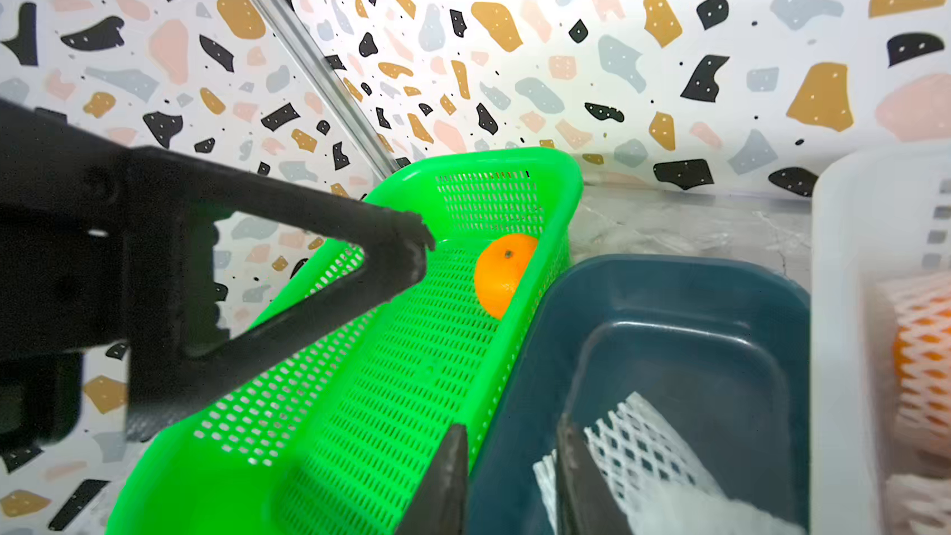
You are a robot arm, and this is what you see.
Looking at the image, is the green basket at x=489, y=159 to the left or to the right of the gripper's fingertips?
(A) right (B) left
B

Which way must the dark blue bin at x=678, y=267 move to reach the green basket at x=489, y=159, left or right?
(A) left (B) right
A

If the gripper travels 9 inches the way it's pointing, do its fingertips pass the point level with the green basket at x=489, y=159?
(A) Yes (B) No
B

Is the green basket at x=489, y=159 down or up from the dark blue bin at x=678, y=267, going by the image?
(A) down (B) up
B

